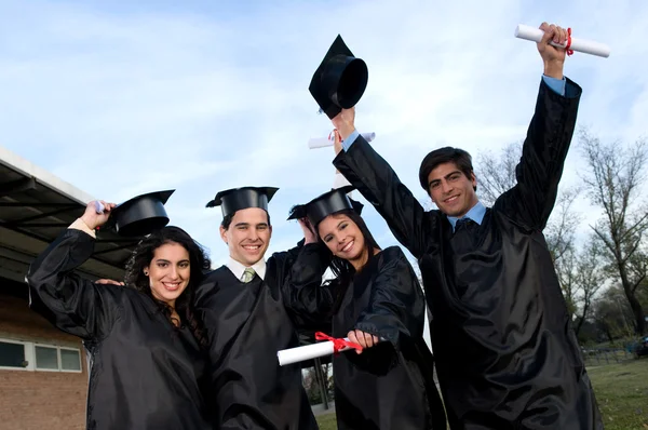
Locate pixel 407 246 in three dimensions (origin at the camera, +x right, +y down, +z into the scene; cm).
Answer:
(45, 17, 318)

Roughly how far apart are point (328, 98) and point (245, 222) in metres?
0.84

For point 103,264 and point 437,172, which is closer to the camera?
point 437,172

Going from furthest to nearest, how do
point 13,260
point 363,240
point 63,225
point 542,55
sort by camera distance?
1. point 13,260
2. point 63,225
3. point 363,240
4. point 542,55

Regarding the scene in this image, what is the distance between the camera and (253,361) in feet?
9.94

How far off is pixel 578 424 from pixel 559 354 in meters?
0.29

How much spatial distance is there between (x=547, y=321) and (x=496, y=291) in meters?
0.26

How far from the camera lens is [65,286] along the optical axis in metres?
2.80

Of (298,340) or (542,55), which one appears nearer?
(542,55)

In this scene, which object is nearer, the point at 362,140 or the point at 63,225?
the point at 362,140

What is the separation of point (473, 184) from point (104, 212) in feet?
6.53

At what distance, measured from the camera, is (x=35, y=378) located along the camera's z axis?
11609mm

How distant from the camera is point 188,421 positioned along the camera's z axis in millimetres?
2824

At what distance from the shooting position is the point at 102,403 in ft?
8.96

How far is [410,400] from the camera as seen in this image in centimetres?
288

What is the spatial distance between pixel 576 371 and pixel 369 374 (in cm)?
96

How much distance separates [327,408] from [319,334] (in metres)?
26.8

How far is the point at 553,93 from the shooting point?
2.72 m

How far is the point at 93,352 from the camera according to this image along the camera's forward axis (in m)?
2.86

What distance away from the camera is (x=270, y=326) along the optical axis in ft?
10.4

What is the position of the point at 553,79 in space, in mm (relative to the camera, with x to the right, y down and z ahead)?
(1066, -630, 2740)

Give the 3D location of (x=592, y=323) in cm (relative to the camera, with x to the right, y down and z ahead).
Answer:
(3024, 1223, 6644)

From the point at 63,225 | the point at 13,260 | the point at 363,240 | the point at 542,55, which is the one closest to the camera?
the point at 542,55
